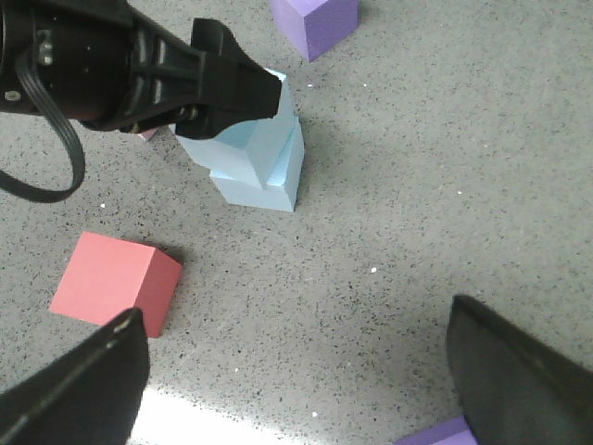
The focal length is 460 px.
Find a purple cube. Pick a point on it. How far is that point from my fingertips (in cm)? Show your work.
Where the fingertips would meet: at (305, 337), depth ≈ 11.7 cm
Purple cube: at (313, 23), depth ≈ 40.4 cm
Ahead = object depth − fingertip depth = 40.4 − 11.7 = 28.7 cm
Right of the fingertips ≈ 1.5 cm
Down from the fingertips ≈ -19.8 cm
Total distance = √(ahead² + right² + down²) = √(28.7² + 1.5² + (-19.8)²) = 34.9 cm
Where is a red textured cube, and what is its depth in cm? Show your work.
Location: (114, 275)
Edge pixels: (66, 269), (170, 298)
Span in the image = √((170 − 66)² + (298 − 269)²) = 108 px
Actual span ≈ 8.0 cm
Distance = focal length × actual span ÷ span in the image = 460 × 8.0 ÷ 108 = 34.1 cm
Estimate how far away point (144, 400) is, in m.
0.36
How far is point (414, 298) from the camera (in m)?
0.36
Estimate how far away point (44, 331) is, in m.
0.39
